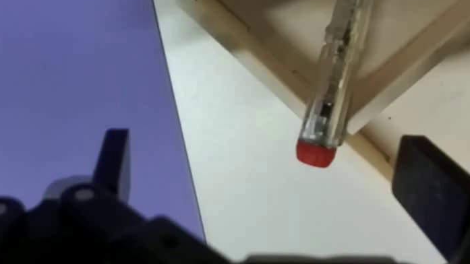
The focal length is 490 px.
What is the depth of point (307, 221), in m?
0.254
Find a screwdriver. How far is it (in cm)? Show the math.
Location: (324, 122)
Opposite edges: (335, 2), (371, 11)
Size in pixels = √((371 − 335)² + (11 − 2)²) = 37 px
True size ≈ 1.5 cm
Depth = focal length × true size / size in pixels = 490 × 1.5 / 37 = 19.9 cm
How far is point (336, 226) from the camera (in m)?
0.252
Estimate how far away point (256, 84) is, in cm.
23.3
